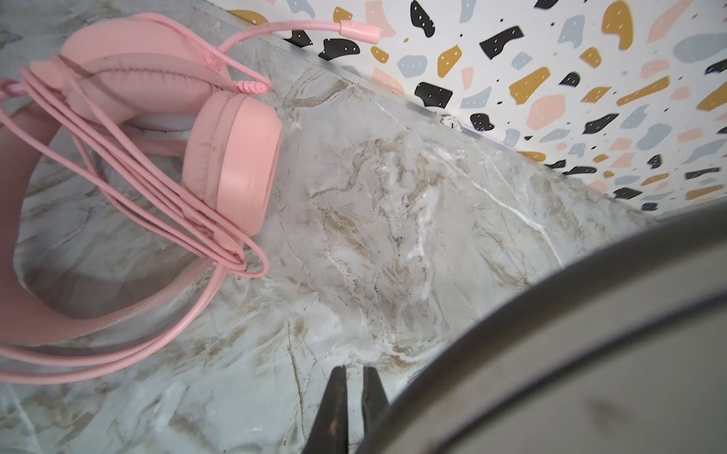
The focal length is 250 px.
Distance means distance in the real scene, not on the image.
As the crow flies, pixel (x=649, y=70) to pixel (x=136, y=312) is 59 centimeters.
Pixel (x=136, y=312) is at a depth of 17 centimeters.
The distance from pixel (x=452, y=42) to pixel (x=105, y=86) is 35 centimeters.
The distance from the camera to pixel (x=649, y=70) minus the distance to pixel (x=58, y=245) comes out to 14 centimeters.
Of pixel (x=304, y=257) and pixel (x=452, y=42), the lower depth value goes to pixel (x=304, y=257).
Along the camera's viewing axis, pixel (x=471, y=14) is 29 centimeters out.
